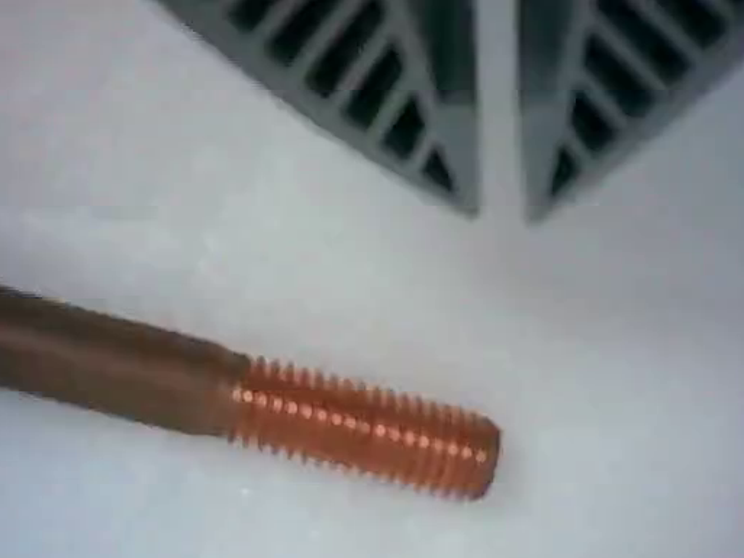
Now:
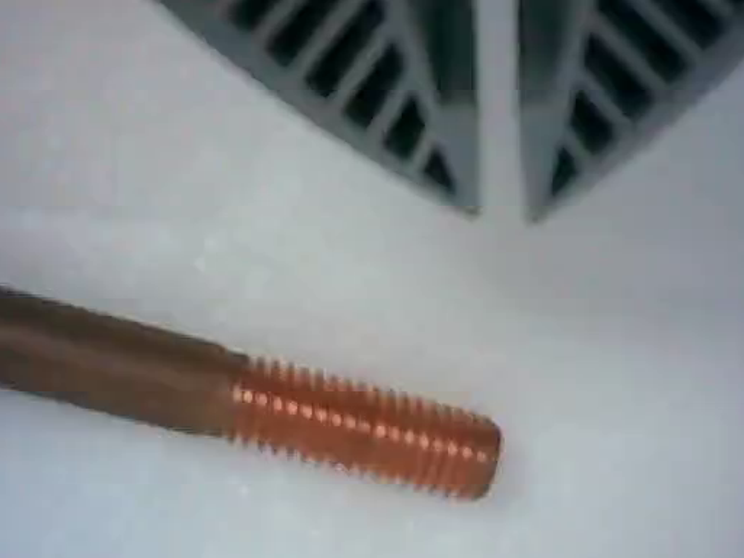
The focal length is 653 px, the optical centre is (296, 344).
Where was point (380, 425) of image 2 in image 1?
[380, 424]
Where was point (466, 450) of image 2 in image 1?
[465, 449]
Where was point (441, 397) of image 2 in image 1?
[440, 397]
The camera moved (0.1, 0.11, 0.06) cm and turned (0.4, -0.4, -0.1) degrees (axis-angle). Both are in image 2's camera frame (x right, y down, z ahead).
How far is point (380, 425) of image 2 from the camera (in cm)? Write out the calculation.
Same point in image 1: (380, 424)
Lens distortion: small
With the camera's turn undone = (380, 424) rotated by (-0.4, 0.4, 0.1) degrees = (385, 429)
Shift in x = 385 - 380 = 5 px, too small to triangulate
Estimated depth ≈ 13.8 cm
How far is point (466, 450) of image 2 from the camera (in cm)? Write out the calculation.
Same point in image 1: (465, 449)
Lens distortion: small
With the camera's turn undone = (465, 449) rotated by (-0.4, 0.4, 0.1) degrees = (470, 454)
Shift in x = 470 - 466 = 4 px, too small to triangulate
Estimated depth ≈ 13.6 cm
